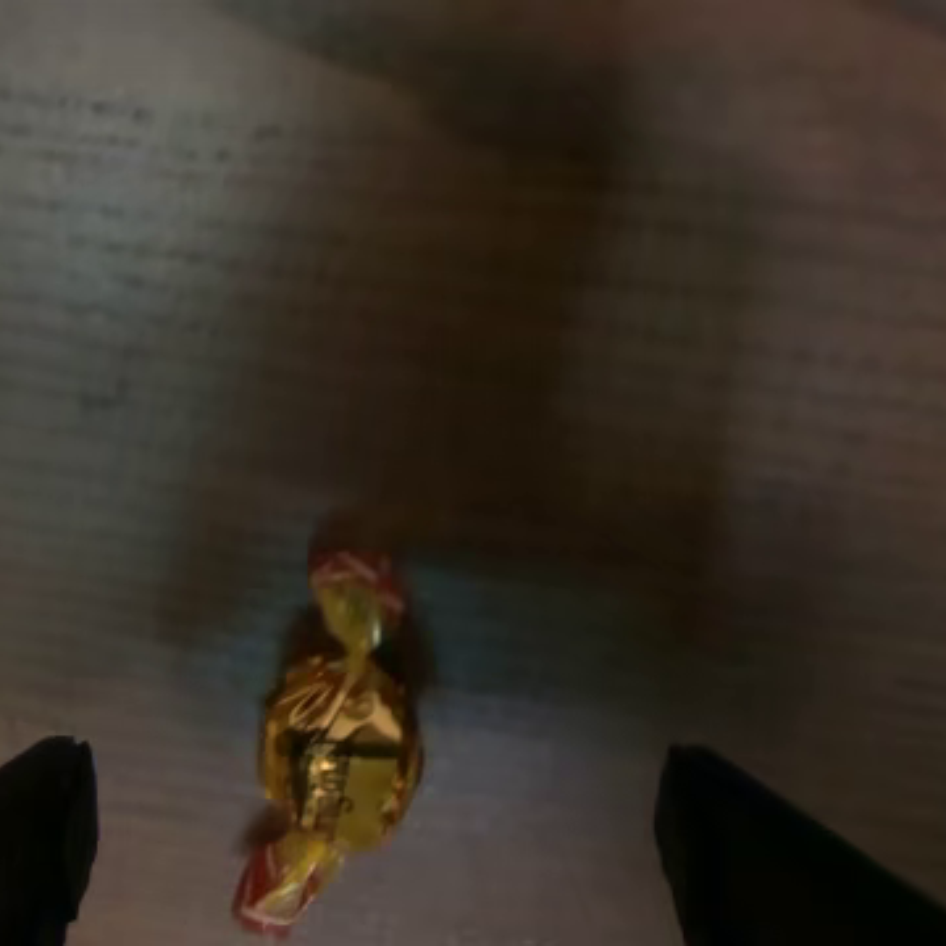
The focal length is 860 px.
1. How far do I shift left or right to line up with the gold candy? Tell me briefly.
For the gold candy: 0.007 metres left.
